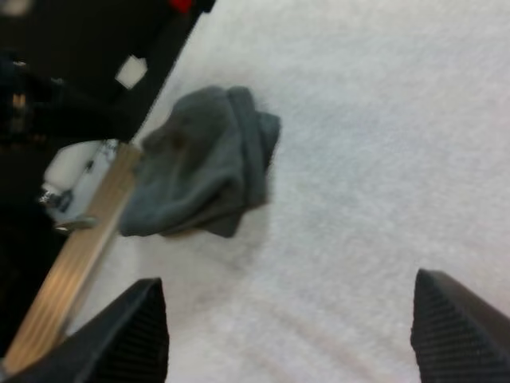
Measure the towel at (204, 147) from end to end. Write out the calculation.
Actual size: about 15.9 cm
Endpoints: (189, 228), (217, 87)
Size in pixels = sqrt((217 - 189)^2 + (228 - 87)^2) = 144 px
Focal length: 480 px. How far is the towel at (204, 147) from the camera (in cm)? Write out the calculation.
Distance from the camera = focal length * actual size / size in pixels = 480 * 15.9 / 144 = 53.0 cm
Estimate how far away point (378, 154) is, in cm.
46.5
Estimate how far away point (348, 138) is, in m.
0.492
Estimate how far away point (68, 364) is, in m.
0.076
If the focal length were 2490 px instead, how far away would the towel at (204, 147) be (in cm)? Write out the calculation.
Distance from the camera = focal length * actual size / size in pixels = 2490 * 15.9 / 144 = 274.9 cm
